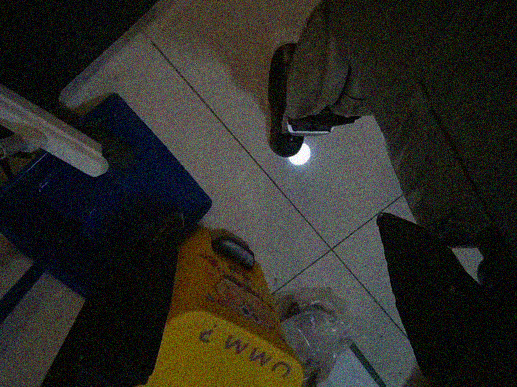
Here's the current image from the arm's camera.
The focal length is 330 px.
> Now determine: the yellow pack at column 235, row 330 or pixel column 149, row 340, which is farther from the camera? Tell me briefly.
The farther one is the yellow pack at column 235, row 330.
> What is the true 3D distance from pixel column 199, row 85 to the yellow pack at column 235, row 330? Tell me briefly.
It's about 0.423 m.
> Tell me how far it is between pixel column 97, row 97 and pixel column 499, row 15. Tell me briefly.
Roughly 0.616 m in a straight line.
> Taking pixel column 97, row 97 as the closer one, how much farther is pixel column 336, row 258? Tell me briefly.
Just about 0.151 m.
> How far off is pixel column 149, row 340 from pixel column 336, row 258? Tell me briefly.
My estimate is 0.686 m.
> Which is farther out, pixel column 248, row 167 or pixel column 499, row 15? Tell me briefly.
Pixel column 248, row 167.
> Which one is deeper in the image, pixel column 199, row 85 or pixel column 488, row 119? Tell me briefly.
Pixel column 199, row 85, by depth.
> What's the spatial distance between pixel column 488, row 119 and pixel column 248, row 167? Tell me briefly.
Close to 0.564 m.
